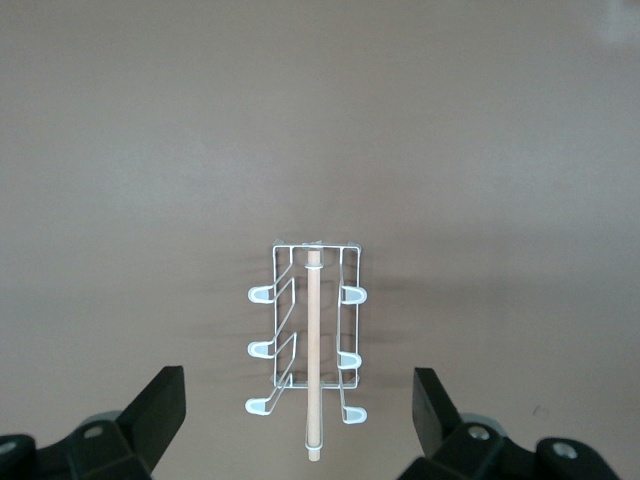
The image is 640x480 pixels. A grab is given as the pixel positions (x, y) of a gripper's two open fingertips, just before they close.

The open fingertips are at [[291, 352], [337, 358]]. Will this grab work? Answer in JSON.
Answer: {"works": true}

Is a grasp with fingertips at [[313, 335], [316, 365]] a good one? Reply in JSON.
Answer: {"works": false, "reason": "too_narrow"}

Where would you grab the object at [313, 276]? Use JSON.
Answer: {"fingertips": [[301, 350], [328, 350]]}

